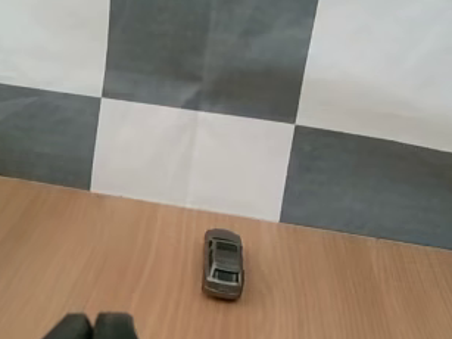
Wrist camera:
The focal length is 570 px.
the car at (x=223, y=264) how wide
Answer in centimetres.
2.5 centimetres

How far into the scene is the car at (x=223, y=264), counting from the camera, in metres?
0.367 metres

